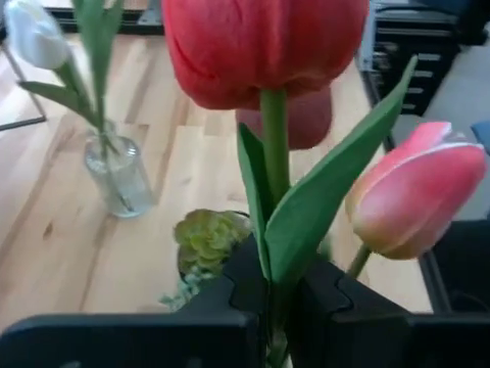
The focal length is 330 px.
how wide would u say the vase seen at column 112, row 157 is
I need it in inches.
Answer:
Roughly 2 inches.
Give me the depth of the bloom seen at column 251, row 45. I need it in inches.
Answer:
3 inches or so.
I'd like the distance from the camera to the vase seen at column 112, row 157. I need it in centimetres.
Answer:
About 37 centimetres from the camera.
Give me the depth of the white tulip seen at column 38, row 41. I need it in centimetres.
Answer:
It's 21 centimetres away.
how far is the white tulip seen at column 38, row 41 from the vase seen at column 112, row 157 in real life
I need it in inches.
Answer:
Approximately 7 inches.
